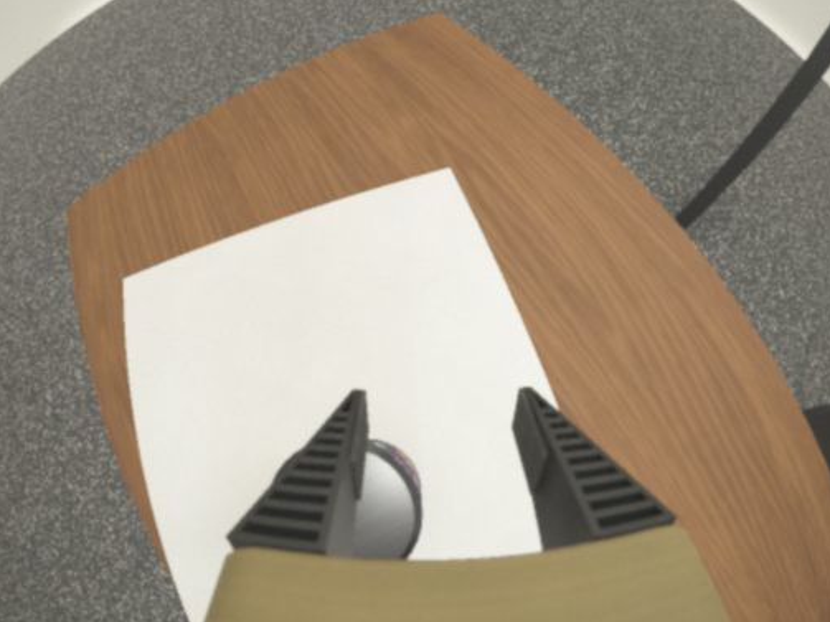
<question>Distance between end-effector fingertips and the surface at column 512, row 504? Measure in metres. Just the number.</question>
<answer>0.186</answer>
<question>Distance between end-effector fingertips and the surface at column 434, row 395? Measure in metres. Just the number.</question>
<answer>0.167</answer>
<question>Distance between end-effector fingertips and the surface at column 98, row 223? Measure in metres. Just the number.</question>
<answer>0.442</answer>
